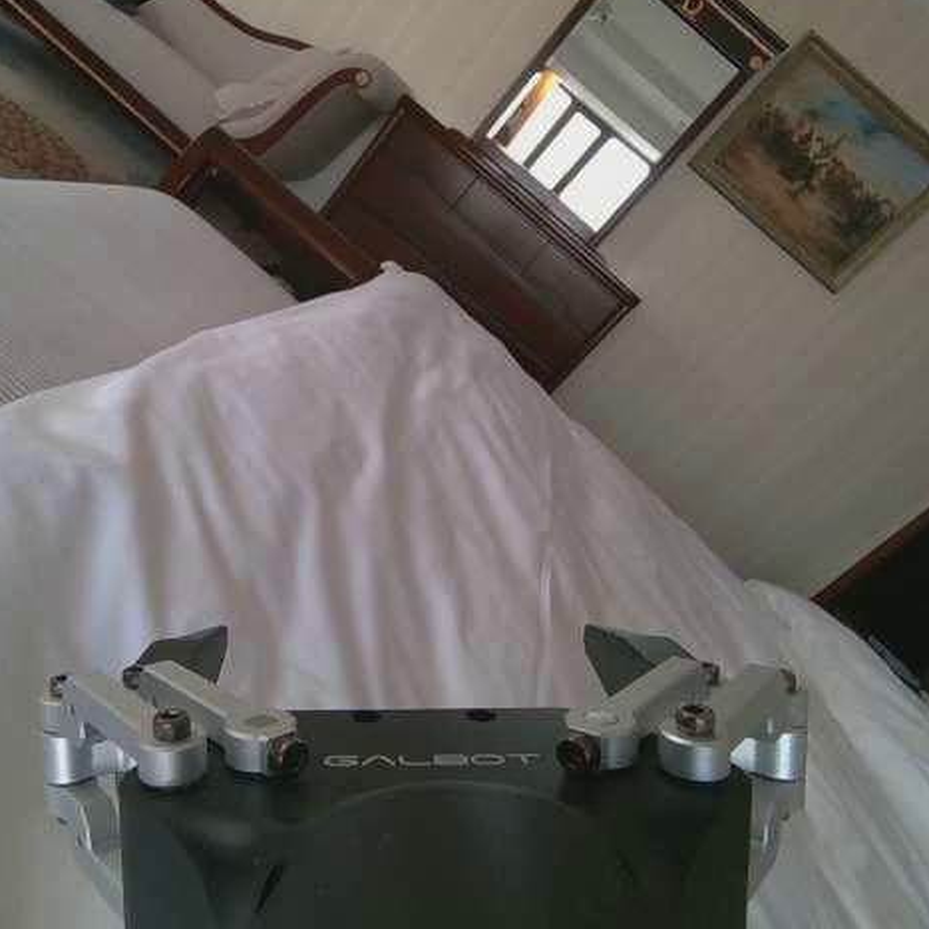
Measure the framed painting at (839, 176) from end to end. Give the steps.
Real size ≈ 81.7 cm
Edges: (749, 96), (902, 232)
Size in the image = √((902 − 749)² + (232 − 96)²) = 205 px
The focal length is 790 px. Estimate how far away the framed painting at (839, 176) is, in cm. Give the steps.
Distance from the camera = focal length × real size ÷ size in the image = 790 × 81.7 ÷ 205 = 314.8 cm
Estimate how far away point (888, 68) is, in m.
2.955
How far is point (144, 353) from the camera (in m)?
0.966
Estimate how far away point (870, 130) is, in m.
3.018
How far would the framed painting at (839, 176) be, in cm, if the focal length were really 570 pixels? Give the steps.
Distance from the camera = focal length × real size ÷ size in the image = 570 × 81.7 ÷ 205 = 227.2 cm
